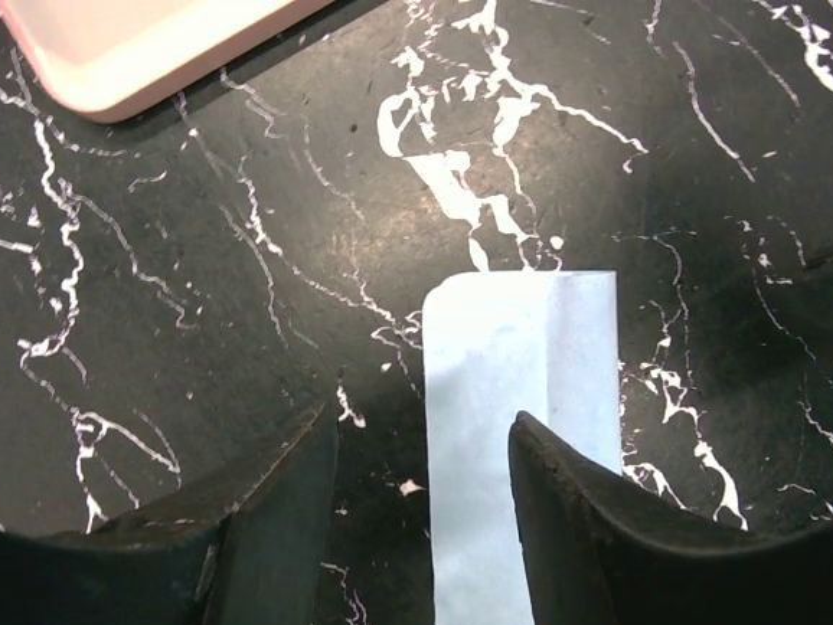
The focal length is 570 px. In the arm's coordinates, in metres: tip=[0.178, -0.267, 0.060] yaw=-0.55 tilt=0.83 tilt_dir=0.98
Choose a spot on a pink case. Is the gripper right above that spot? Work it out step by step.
Pink case: at (110, 58)
Going straight down, the gripper lands at: (416, 399)
Gap right in the picture ≈ -0.100 m
Gap up in the picture ≈ 0.112 m
Picture right, in the arm's axes = (cos(yaw), sin(yaw)) = (cos(-0.55), sin(-0.55)) = (0.853, -0.523)
Picture up, in the arm's axes = (-sin(yaw), cos(yaw)) = (0.523, 0.853)
Move = gap right × picture right + gap up × picture up = -0.100 × (0.853, -0.523) + 0.112 × (0.523, 0.853) = (-0.027, 0.148) m
New position = tip + move = (0.178, -0.267) + (-0.027, 0.148) = (0.151, -0.119) m
Distance to move = √((-0.027)² + 0.148²) = 0.150 m
Lined up (within 0.02 m)? 0.150 ≥ 0.02, so no
